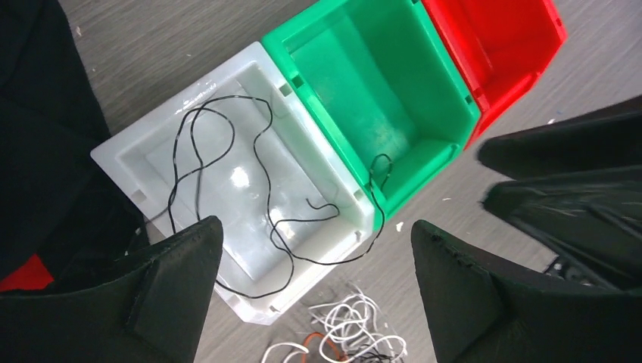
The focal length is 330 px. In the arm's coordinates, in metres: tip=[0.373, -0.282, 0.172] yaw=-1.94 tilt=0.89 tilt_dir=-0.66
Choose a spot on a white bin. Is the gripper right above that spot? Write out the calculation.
White bin: pixel (317, 162)
Spot straight below the gripper: (262, 198)
Offset right in the image ≈ 0.032 m
Offset up in the image ≈ 0.030 m
Image right, in the arm's axes = (cos(yaw), sin(yaw)) = (cos(-1.94), sin(-1.94)) = (-0.361, -0.933)
Image up, in the arm's axes = (-sin(yaw), cos(yaw)) = (0.933, -0.361)
Move = offset right × image right + offset up × image up = 0.032 × (-0.361, -0.933) + 0.030 × (0.933, -0.361) = (0.016, -0.041) m
Target = tip + move = (0.373, -0.282) + (0.016, -0.041) = (0.389, -0.323) m
Distance to move = √(0.016² + (-0.041)²) = 0.044 m
Lined up (within 0.02 m)? 0.044 ≥ 0.02, so no
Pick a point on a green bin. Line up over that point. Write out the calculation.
Green bin: pixel (357, 52)
Spot straight below the gripper: (262, 198)
Offset right in the image ≈ 0.090 m
Offset up in the image ≈ 0.137 m
Image right, in the arm's axes = (cos(yaw), sin(yaw)) = (cos(-1.94), sin(-1.94)) = (-0.361, -0.933)
Image up, in the arm's axes = (-sin(yaw), cos(yaw)) = (0.933, -0.361)
Move = offset right × image right + offset up × image up = 0.090 × (-0.361, -0.933) + 0.137 × (0.933, -0.361) = (0.095, -0.133) m
Target = tip + move = (0.373, -0.282) + (0.095, -0.133) = (0.468, -0.415) m
Distance to move = √(0.095² + (-0.133)²) = 0.163 m
Lined up before the move (within 0.02 m)? 0.163 ≥ 0.02, so no
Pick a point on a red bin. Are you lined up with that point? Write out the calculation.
Red bin: pixel (502, 34)
Spot straight below the gripper: (262, 198)
Offset right in the image ≈ 0.239 m
Offset up in the image ≈ 0.164 m
Image right, in the arm's axes = (cos(yaw), sin(yaw)) = (cos(-1.94), sin(-1.94)) = (-0.361, -0.933)
Image up, in the arm's axes = (-sin(yaw), cos(yaw)) = (0.933, -0.361)
Move = offset right × image right + offset up × image up = 0.239 × (-0.361, -0.933) + 0.164 × (0.933, -0.361) = (0.067, -0.282) m
Target = tip + move = (0.373, -0.282) + (0.067, -0.282) = (0.440, -0.564) m
Distance to move = √(0.067² + (-0.282)²) = 0.290 m
Lined up (within 0.02 m)? 0.290 ≥ 0.02, so no
